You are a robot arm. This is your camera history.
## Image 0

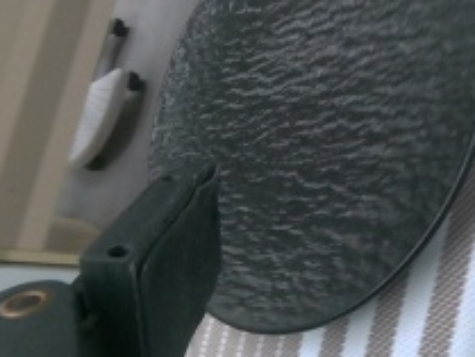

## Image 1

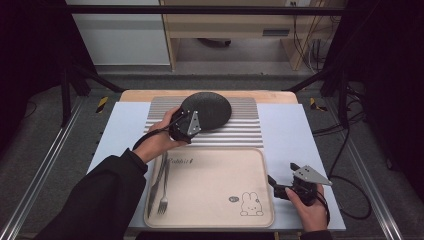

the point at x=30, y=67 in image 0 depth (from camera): 121 cm.
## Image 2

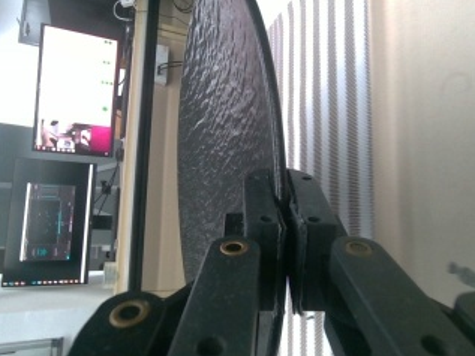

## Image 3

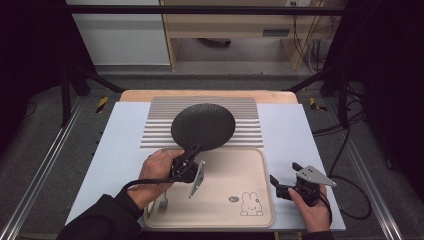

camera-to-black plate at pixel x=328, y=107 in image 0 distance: 22 cm.
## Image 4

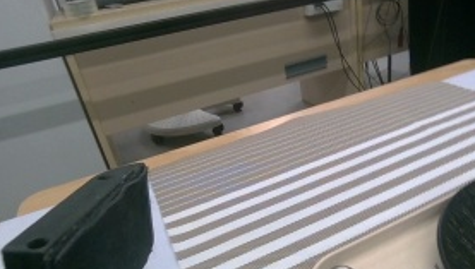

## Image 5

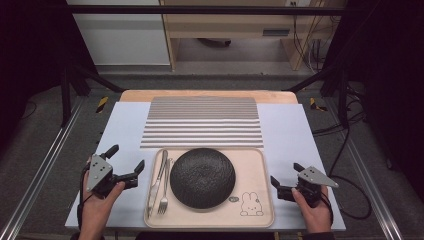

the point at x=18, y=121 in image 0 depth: 121 cm.
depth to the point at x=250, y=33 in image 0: 27 cm.
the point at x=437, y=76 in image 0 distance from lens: 17 cm.
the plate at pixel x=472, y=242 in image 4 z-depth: 22 cm.
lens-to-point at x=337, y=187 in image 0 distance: 20 cm.
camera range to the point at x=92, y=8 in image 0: 126 cm.
